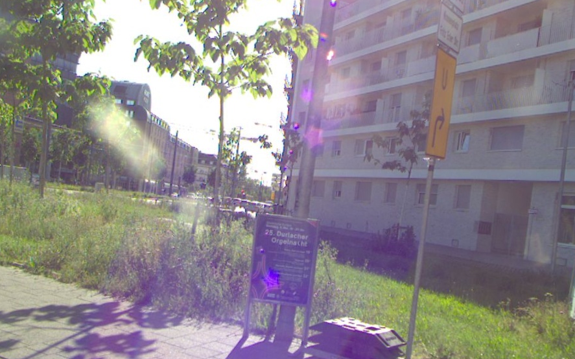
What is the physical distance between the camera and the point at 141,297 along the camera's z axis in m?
7.74

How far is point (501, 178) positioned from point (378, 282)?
2261cm

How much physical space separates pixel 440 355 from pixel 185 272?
343 cm

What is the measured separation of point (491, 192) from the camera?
116ft

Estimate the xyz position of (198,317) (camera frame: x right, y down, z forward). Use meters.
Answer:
(-1.02, 1.52, 7.23)

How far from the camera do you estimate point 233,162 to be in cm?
4165

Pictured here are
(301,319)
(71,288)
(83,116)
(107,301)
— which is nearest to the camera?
(301,319)

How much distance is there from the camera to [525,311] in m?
11.0

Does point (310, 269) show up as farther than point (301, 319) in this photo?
No

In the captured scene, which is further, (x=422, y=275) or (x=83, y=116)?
(x=83, y=116)

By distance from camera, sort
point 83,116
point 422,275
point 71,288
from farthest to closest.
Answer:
point 83,116 > point 422,275 > point 71,288

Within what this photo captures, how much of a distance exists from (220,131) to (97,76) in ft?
17.7

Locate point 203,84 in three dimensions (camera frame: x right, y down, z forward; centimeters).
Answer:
(-157, -168, 1193)

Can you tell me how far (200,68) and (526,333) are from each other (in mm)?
6516

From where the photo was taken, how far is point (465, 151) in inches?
1439

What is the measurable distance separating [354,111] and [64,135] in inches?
1297

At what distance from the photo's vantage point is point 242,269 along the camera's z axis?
8530 millimetres

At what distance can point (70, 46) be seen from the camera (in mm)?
14665

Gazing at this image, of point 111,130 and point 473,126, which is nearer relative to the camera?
point 473,126

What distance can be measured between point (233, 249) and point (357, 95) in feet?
127

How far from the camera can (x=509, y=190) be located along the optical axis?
35.9 metres

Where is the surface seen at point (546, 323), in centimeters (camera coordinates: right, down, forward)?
(361, 194, 894)

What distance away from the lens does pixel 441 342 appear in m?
6.73
